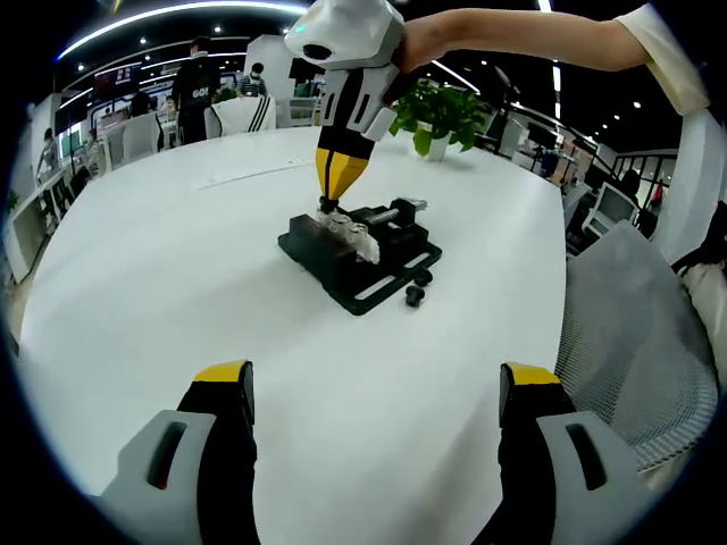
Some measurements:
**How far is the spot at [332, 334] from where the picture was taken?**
~183 mm

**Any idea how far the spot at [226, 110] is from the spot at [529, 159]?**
~5288 mm

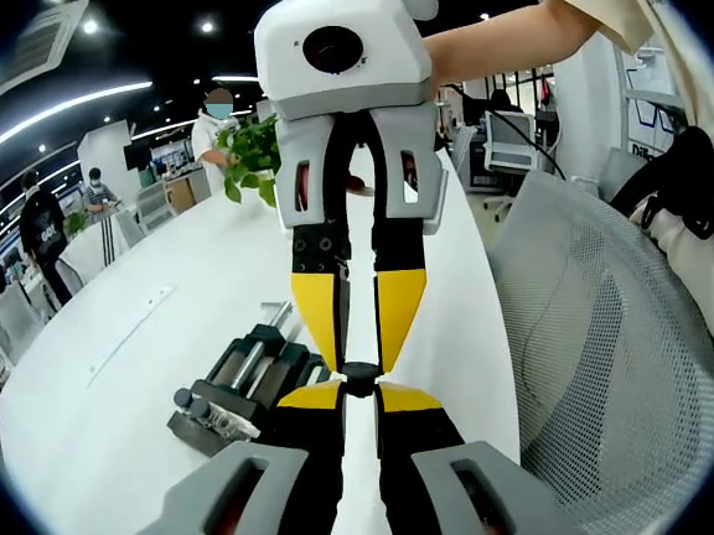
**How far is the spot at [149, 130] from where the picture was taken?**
~3534 mm

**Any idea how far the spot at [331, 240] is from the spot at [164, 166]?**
~5950 mm

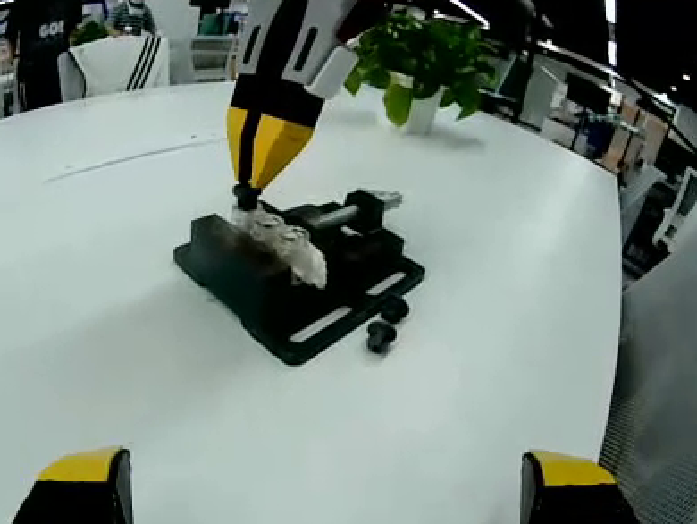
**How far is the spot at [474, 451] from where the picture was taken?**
~176 mm

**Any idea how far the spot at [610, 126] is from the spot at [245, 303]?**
~5511 mm

